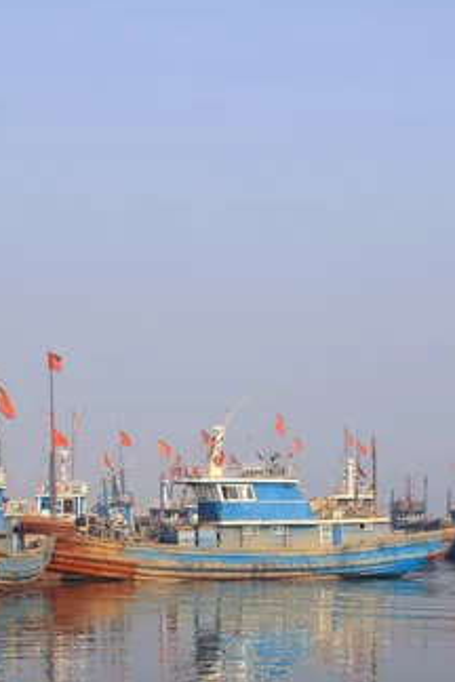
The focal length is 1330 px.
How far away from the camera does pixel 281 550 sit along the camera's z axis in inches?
2928

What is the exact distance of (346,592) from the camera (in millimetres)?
68749

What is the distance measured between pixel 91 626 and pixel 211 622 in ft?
17.3

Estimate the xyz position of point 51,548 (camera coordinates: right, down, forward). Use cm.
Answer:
(-918, 1085, 6851)

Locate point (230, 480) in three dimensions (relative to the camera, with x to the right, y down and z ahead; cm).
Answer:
(18, 796, 7469)

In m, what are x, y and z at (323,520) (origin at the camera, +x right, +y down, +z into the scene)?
(5.64, 10.62, 77.45)

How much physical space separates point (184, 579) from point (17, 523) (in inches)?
389

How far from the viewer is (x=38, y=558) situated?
66.2 metres

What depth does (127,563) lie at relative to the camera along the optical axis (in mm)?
70059

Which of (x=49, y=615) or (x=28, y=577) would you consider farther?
(x=28, y=577)

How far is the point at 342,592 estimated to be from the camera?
6862cm

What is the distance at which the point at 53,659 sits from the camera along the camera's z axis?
37.8 metres

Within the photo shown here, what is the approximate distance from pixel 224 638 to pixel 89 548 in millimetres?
25543

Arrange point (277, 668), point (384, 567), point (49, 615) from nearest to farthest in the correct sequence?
point (277, 668) < point (49, 615) < point (384, 567)

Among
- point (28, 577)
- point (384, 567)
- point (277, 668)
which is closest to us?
point (277, 668)

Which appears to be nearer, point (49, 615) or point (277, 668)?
point (277, 668)

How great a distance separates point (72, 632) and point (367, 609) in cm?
1700

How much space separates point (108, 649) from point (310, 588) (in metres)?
31.8

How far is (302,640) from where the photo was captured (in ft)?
145

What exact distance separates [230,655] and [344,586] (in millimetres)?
34967

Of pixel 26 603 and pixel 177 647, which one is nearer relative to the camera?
pixel 177 647

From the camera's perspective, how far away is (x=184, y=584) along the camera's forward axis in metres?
71.2

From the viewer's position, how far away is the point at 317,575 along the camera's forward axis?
75417 millimetres
